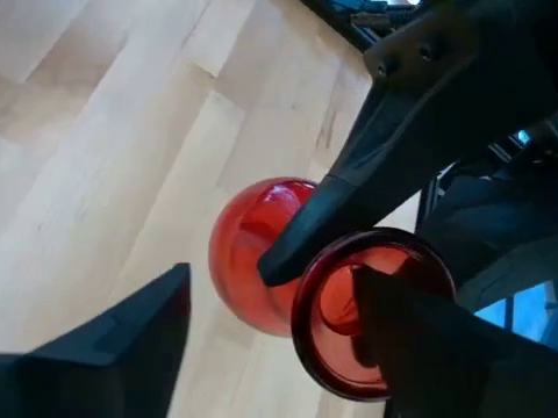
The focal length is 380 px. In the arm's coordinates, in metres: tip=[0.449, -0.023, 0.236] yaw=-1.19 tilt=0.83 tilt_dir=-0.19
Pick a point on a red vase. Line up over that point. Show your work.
Red vase: at (305, 309)
Spot straight below the gripper: (275, 278)
Error right in the picture ≈ 0.003 m
Error up in the picture ≈ -0.010 m
Picture right, in the arm's axes = (cos(yaw), sin(yaw)) = (cos(-1.19), sin(-1.19)) = (0.372, -0.928)
Picture up, in the arm's axes = (-sin(yaw), cos(yaw)) = (0.928, 0.372)
Move = error right × picture right + error up × picture up = 0.003 × (0.372, -0.928) + (-0.010) × (0.928, 0.372) = (-0.008, -0.007) m
New position = tip + move = (0.449, -0.023) + (-0.008, -0.007) = (0.441, -0.030) m
Length of the move = √((-0.008)² + (-0.007)²) = 0.011 m
Lined up already (within 0.02 m)? 0.011 < 0.02, so yes
